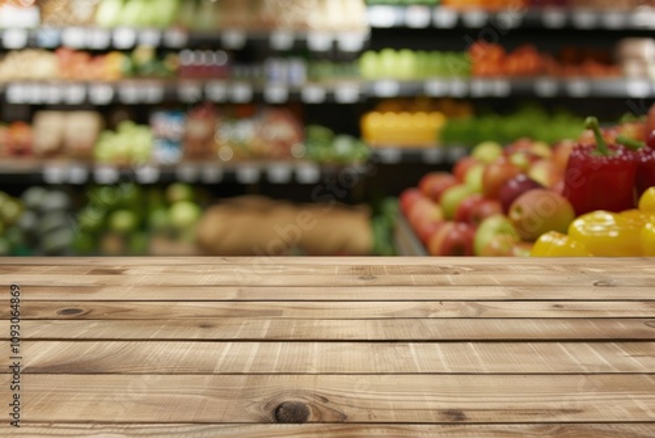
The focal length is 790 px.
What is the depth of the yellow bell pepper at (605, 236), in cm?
172.7
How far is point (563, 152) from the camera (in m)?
2.59
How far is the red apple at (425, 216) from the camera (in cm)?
307.4
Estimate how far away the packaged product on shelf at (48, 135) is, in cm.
467.6
